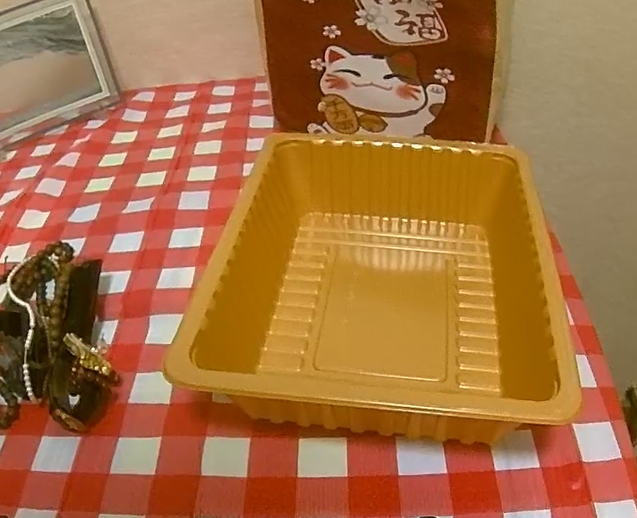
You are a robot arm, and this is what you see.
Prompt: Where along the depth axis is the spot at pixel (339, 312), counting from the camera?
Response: 16.0 in

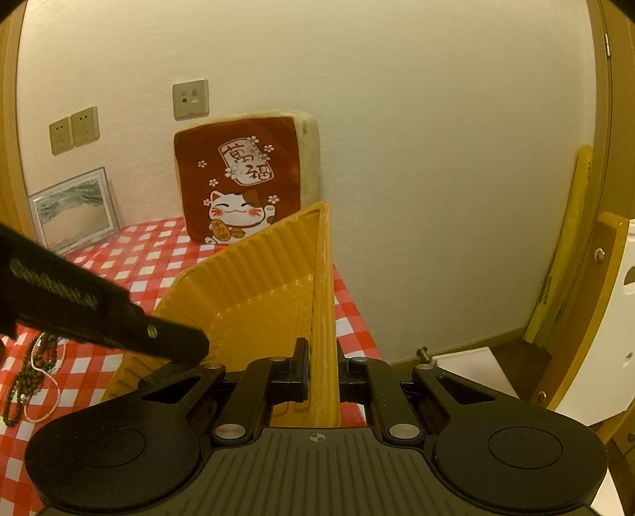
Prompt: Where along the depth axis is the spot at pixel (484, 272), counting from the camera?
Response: 40.1 in

